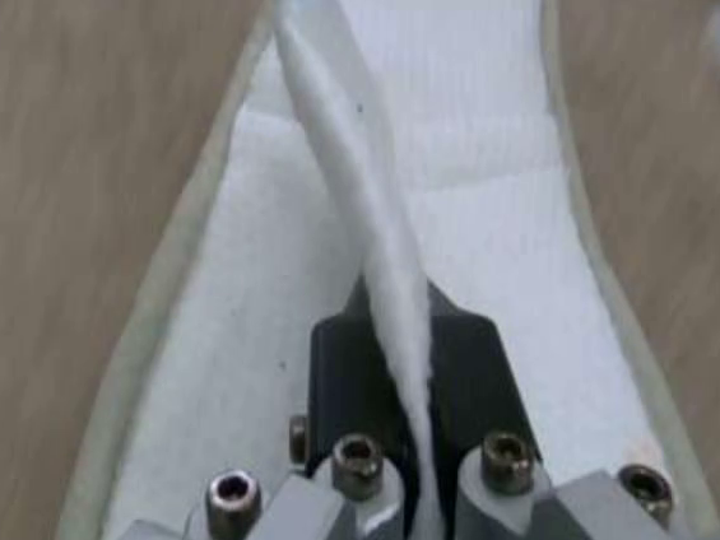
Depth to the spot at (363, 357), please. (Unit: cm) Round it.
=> Looks like 12 centimeters.
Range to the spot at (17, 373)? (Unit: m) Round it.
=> About 0.16 meters from the camera.
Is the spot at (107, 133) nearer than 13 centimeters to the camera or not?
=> no
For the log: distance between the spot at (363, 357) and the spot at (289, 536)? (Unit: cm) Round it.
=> approx 5 centimeters
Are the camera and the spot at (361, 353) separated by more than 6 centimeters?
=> yes
